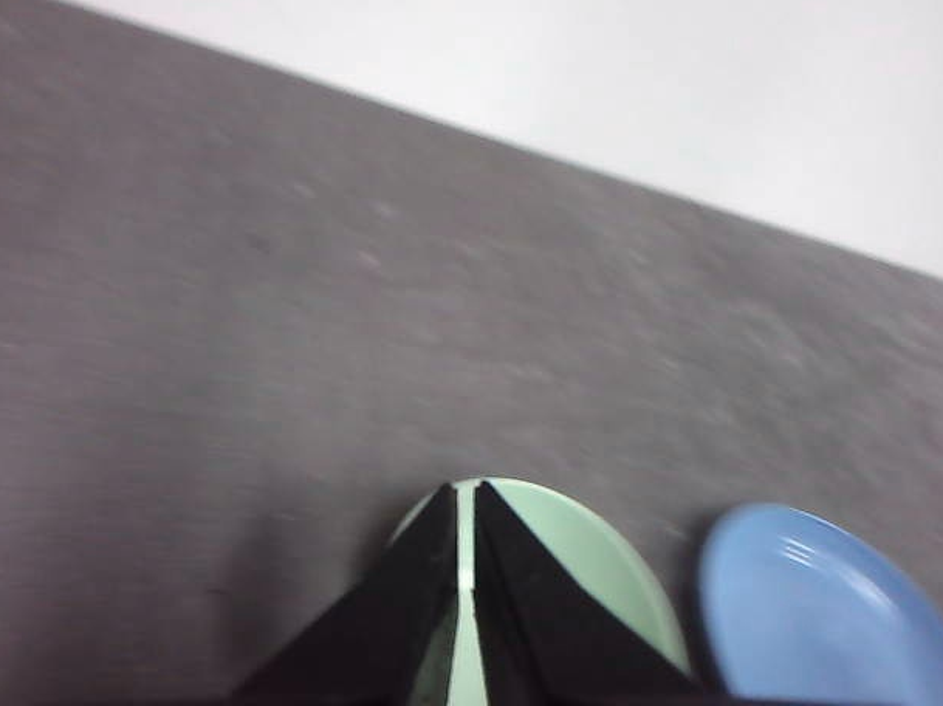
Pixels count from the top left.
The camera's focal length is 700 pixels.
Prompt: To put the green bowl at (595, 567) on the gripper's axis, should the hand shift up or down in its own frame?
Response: down

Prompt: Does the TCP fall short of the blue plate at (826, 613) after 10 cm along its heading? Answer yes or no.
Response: yes

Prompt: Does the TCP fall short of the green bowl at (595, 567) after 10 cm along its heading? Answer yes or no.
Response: yes

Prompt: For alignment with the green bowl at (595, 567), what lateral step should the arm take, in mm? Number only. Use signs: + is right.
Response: +61

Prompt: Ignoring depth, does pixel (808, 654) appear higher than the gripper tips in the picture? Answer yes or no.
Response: no

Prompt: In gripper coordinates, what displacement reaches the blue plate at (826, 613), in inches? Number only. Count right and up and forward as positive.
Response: +8.7, -9.6, +9.6

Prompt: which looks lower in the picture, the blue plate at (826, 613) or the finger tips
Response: the blue plate at (826, 613)

